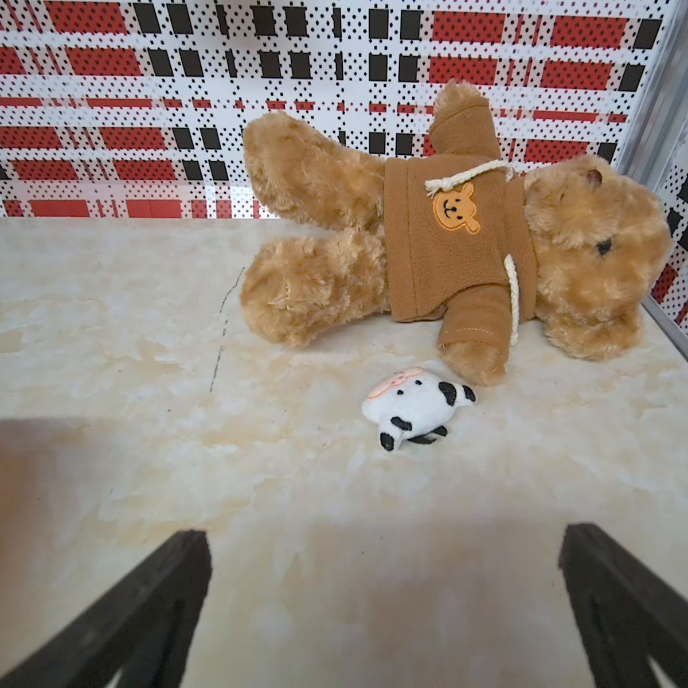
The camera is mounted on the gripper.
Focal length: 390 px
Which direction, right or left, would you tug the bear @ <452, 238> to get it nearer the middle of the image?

left

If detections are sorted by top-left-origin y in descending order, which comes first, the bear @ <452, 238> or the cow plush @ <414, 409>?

the cow plush

